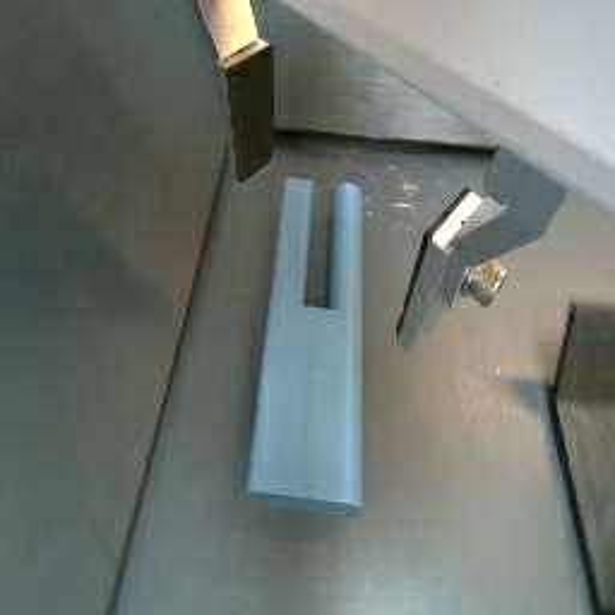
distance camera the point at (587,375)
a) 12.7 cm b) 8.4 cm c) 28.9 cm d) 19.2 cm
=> d)
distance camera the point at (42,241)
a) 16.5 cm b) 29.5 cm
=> a)
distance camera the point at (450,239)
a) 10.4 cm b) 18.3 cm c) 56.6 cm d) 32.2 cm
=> a)
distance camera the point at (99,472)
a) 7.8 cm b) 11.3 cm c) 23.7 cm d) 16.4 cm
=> d)
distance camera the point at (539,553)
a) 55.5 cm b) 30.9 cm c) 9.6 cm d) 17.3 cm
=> d)
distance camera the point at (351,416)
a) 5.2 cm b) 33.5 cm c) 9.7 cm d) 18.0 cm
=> d)
